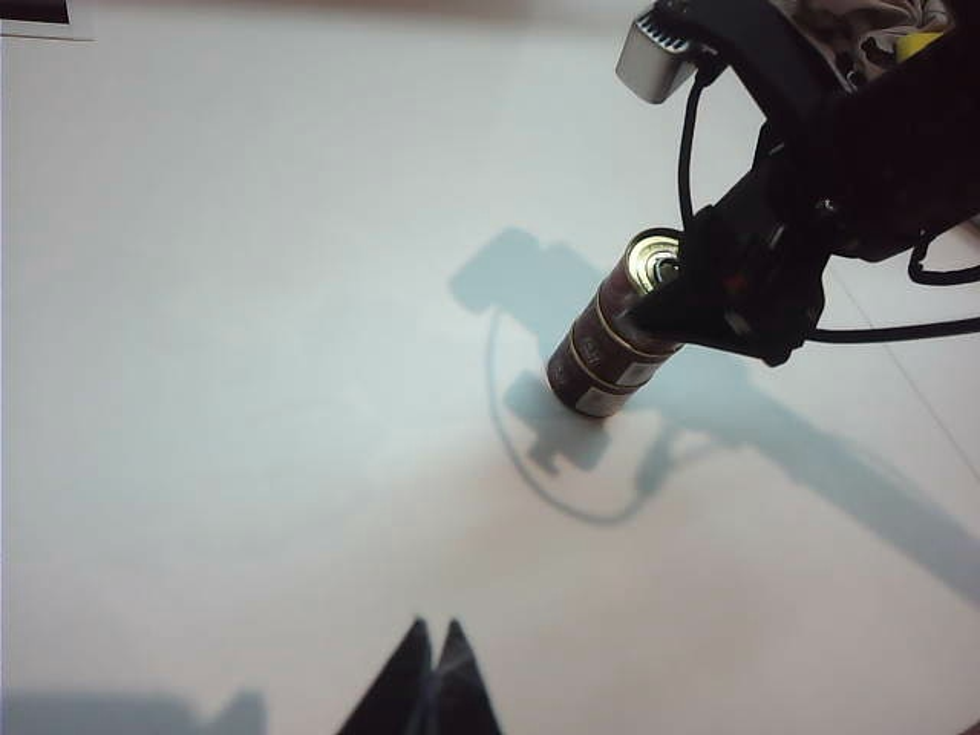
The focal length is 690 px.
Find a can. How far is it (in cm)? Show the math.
Position in the image: (607, 359)
Endpoints: (592, 298), (673, 354)
Apparent size = sqrt((673 - 592)^2 + (354 - 298)^2) = 98 px
Physical size: about 5.0 cm
Distance = focal length * physical size / apparent size = 690 * 5.0 / 98 = 35.2 cm
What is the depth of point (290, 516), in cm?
32.0
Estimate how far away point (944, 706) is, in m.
0.381
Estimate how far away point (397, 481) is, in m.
0.347
